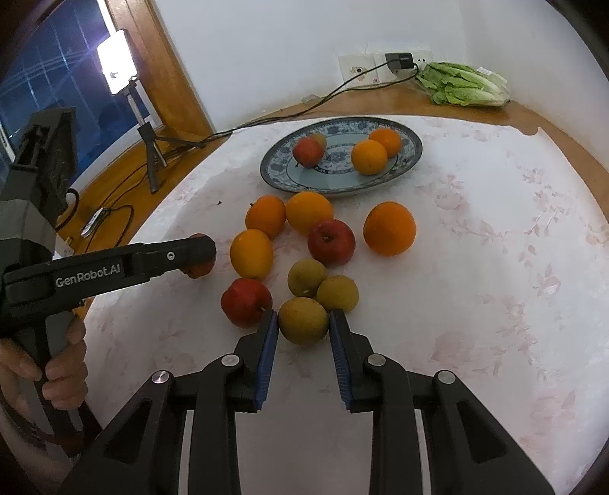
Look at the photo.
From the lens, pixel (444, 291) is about 12.7 cm away.
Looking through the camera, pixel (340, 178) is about 21.4 cm away.
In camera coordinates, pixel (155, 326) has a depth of 16.8 cm.
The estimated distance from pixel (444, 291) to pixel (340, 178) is 14.1 cm.
